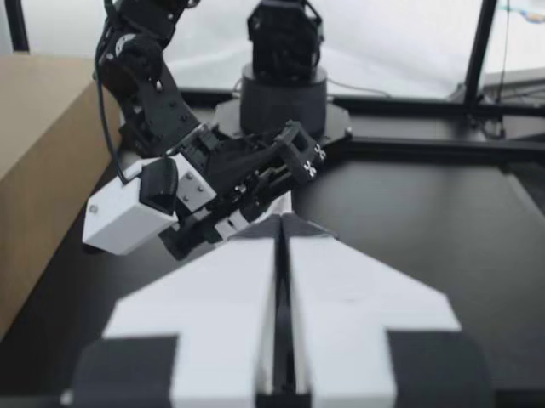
Depth to point x=477, y=325, please. Measure in mm. Answer in JSON.
=> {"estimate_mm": 489}
Depth to point x=402, y=261, please. Measure in mm. Answer in JSON.
=> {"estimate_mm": 563}
Depth to point x=477, y=28, please. Measure in mm. Answer in JSON.
=> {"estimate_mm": 838}
